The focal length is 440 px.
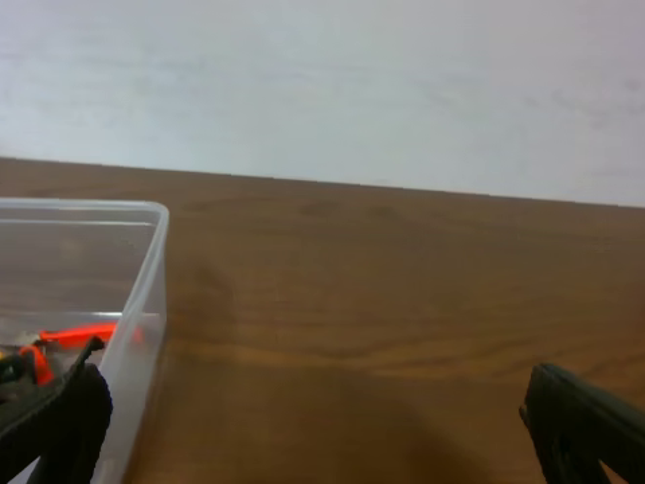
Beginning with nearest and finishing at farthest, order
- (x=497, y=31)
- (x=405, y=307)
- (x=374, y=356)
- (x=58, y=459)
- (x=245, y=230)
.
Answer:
(x=58, y=459), (x=374, y=356), (x=405, y=307), (x=245, y=230), (x=497, y=31)

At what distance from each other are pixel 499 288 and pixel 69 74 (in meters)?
0.575

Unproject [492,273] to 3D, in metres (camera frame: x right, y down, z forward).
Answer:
(0.176, 0.033, 0.455)

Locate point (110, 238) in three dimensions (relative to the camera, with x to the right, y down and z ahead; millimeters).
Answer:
(-156, -2, 316)

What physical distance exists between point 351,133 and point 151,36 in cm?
27.6

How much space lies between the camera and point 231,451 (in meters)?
0.261

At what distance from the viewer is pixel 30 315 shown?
343 millimetres

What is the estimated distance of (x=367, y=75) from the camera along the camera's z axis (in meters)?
0.548

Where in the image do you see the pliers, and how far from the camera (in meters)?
(73,338), 0.313 meters

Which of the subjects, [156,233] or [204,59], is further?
[204,59]

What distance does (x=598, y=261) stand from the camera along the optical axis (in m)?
0.496

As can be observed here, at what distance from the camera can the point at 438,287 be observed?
42.5 cm

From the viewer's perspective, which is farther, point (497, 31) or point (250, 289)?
point (497, 31)

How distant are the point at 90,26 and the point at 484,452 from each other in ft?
1.967

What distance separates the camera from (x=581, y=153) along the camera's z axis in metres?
0.602

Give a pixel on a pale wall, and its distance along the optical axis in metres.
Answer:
(317, 81), 0.551 metres

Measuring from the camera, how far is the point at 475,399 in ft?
1.022

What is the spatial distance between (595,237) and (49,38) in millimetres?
721

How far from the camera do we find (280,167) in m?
0.611
